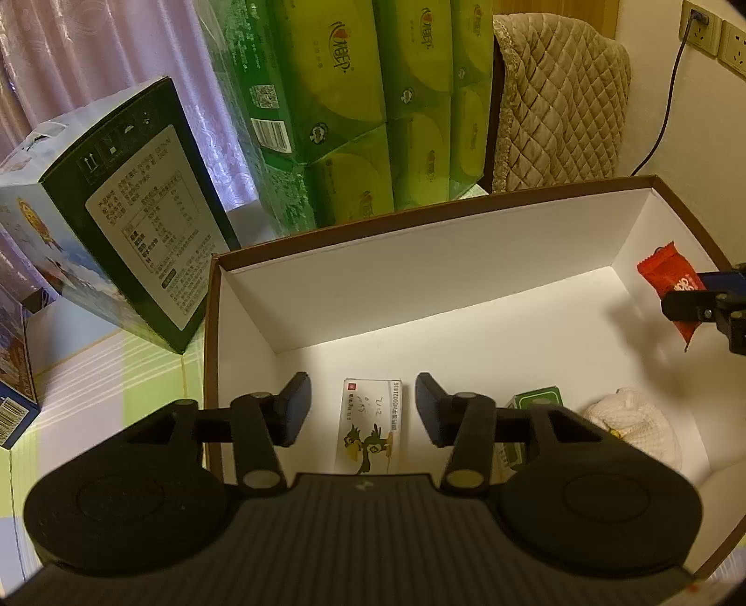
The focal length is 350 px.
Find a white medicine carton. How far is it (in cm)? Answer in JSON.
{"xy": [370, 427], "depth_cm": 20.8}
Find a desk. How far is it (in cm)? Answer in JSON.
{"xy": [107, 368], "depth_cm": 27.8}
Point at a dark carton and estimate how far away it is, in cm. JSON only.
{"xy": [139, 205], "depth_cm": 20.2}
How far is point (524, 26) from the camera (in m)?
0.304
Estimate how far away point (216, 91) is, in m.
0.912
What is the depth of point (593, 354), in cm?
24.6
